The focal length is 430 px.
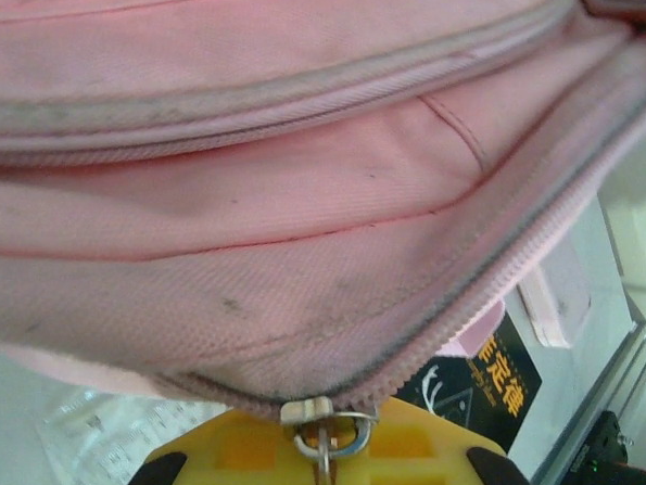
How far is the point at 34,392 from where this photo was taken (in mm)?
178

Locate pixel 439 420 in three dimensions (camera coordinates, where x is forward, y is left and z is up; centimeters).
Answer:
(7.3, -2.0, -3.1)

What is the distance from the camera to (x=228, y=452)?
67 mm

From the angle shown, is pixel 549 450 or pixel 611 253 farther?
pixel 611 253

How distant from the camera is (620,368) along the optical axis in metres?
0.562

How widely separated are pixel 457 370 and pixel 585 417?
266 mm

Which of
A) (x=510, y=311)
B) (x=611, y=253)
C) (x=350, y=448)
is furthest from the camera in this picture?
(x=611, y=253)

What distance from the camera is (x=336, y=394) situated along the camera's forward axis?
0.082m

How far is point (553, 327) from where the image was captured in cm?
41.8

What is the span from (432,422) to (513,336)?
0.353 meters

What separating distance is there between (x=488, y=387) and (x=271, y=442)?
0.328m

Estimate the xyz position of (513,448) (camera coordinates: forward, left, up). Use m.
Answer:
(0.384, -0.172, -0.187)

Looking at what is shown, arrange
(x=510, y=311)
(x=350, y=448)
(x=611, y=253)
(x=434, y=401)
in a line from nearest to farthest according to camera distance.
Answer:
(x=350, y=448) < (x=434, y=401) < (x=510, y=311) < (x=611, y=253)

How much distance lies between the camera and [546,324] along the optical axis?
422mm

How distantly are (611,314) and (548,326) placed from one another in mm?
225

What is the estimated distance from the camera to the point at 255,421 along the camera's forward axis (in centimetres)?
7.4

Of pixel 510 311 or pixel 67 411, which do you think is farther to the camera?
pixel 510 311

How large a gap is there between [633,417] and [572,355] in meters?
0.190

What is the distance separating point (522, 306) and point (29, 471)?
0.410 m

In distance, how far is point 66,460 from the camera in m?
0.182

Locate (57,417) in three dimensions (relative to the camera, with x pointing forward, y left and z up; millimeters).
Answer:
(182, 115, -76)

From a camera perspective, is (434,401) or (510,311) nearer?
(434,401)

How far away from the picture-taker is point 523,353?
1.290 ft
